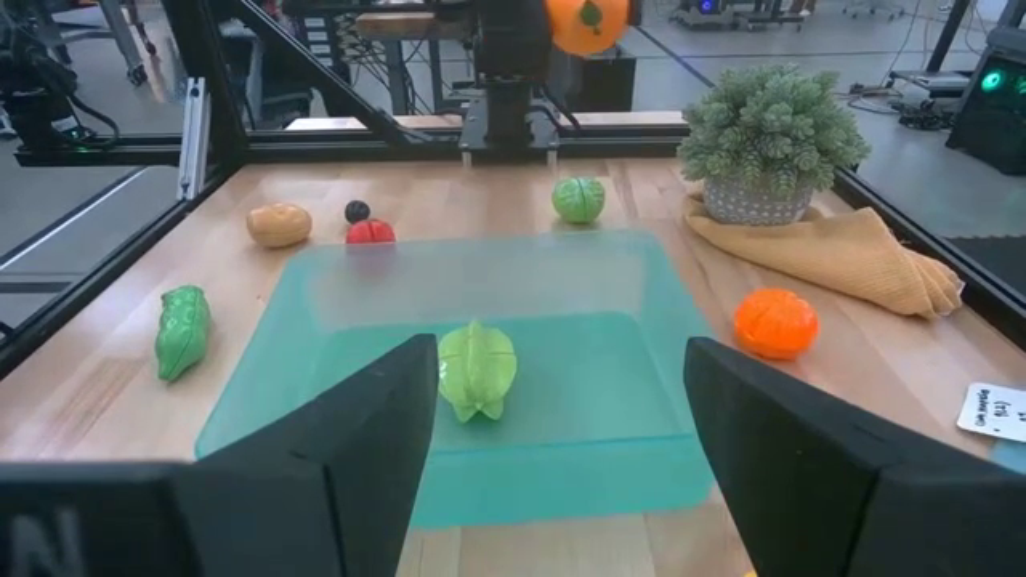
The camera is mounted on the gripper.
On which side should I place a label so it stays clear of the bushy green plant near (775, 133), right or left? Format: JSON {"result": "left"}
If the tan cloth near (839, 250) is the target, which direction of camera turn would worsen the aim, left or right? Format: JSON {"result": "left"}
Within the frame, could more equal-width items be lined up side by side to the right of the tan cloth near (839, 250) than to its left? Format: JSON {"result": "no"}
